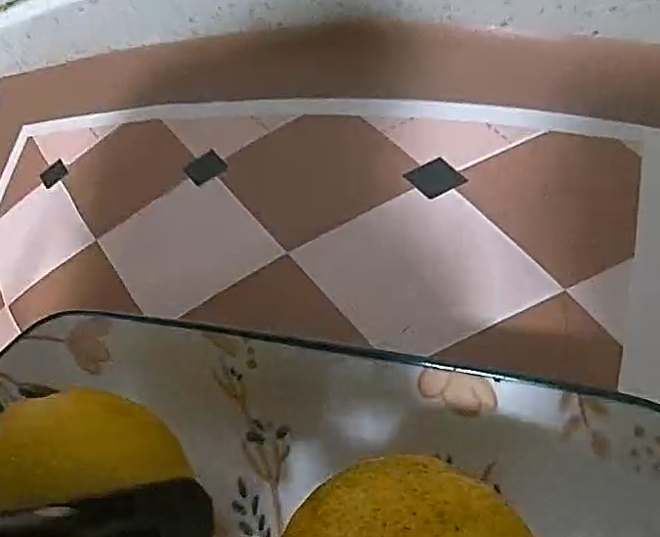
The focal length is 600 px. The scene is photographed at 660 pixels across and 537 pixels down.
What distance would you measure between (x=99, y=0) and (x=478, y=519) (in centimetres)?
23.4

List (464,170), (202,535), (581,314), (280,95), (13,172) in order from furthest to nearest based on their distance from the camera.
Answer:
(13,172) > (280,95) > (464,170) > (581,314) > (202,535)

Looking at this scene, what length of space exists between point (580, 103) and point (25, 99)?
253mm

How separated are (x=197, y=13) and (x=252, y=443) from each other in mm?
164

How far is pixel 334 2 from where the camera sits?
0.661 ft

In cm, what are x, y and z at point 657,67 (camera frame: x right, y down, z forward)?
(10.1, -7.0, 16.9)

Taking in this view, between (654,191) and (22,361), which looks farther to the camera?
(22,361)

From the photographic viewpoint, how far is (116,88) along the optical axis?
24.6 cm

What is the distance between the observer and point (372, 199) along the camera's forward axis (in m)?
0.183

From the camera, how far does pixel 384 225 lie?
17.9cm

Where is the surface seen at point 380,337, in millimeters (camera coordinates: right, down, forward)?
(14, 19, 166)

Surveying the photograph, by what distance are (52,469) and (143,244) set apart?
10.8cm

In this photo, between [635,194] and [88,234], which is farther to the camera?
[88,234]

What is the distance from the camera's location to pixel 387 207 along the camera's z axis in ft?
0.592

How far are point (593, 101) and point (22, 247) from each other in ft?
0.727

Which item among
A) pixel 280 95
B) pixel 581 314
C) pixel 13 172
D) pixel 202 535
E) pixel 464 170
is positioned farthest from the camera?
pixel 13 172

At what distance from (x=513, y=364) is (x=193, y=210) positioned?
11.8 centimetres

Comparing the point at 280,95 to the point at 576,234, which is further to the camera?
the point at 280,95

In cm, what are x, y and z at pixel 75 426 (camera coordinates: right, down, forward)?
(-5.5, 3.1, 11.9)

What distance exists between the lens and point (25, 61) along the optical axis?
0.267 m

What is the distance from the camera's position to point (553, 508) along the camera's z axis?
125 millimetres

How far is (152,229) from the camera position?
20.9 centimetres

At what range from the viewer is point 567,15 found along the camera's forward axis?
0.175 m
